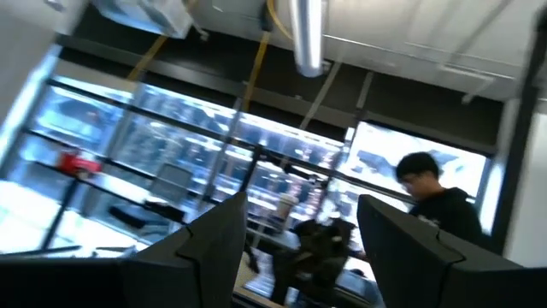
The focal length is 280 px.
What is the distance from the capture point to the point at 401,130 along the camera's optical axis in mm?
3371

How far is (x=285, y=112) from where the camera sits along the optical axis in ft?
11.877

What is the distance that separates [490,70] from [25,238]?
16.044 feet

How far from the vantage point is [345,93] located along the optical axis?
3.479 m

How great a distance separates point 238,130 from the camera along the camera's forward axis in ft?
11.993

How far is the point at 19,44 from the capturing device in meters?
3.645

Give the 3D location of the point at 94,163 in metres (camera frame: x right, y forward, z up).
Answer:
(-1.628, 2.461, -0.062)

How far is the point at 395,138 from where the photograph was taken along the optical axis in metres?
3.440

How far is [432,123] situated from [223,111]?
8.530 feet

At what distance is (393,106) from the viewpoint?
3.364 m

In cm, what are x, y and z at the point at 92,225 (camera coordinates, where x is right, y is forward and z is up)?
(-238.0, 355.9, -88.9)

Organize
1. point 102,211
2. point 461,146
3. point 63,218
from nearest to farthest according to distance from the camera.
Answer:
1. point 63,218
2. point 461,146
3. point 102,211

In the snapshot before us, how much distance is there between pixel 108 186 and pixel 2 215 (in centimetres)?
166.8

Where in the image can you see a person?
(427, 192)

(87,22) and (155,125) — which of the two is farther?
(87,22)

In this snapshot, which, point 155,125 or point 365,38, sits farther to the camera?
point 155,125

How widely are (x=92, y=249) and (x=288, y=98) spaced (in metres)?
2.800

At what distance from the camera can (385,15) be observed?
8.697 feet
